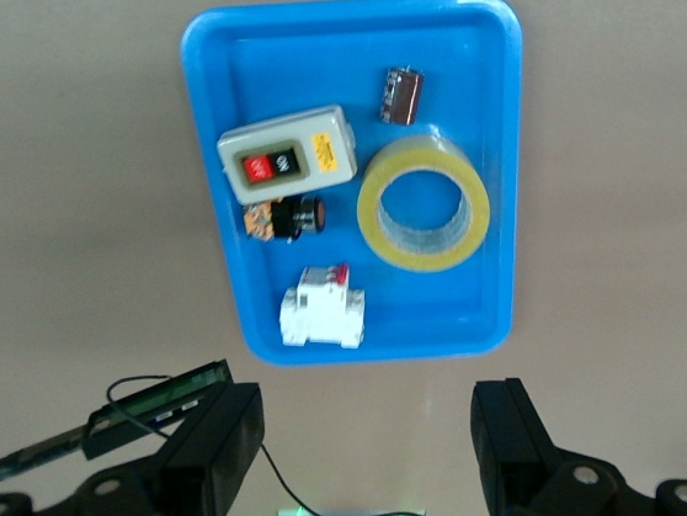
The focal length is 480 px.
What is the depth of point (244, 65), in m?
0.387
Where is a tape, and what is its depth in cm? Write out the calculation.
Location: (433, 250)
Opposite edges: (358, 203), (488, 203)
Apparent size = 488 - 358 = 130 px
Actual size: about 10.5 cm
Distance from the camera = focal length * actual size / apparent size = 480 * 10.5 / 130 = 38.8 cm
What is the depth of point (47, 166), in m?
0.421
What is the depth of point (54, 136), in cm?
41.0
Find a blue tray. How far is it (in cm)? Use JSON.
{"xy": [261, 60], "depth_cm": 38.6}
